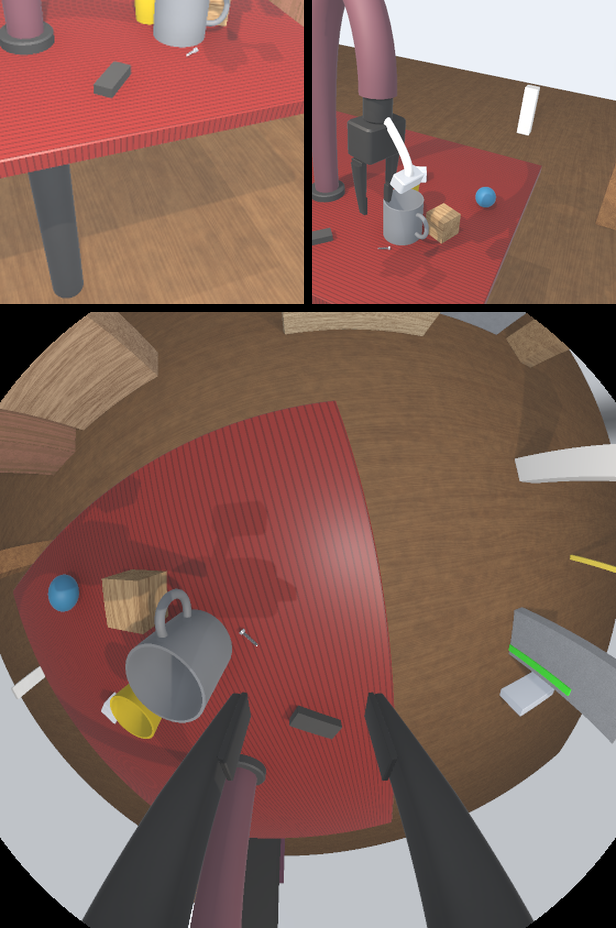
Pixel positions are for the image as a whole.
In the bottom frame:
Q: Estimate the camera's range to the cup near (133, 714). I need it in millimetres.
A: Approximately 223 millimetres
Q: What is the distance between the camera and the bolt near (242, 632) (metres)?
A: Approximately 0.266 metres
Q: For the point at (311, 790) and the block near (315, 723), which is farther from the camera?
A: The point at (311, 790)
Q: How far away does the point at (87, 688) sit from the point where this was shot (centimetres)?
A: Approximately 31.0 centimetres
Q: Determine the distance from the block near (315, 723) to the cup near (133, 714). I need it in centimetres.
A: Approximately 24.7 centimetres
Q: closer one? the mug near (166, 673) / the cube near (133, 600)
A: The cube
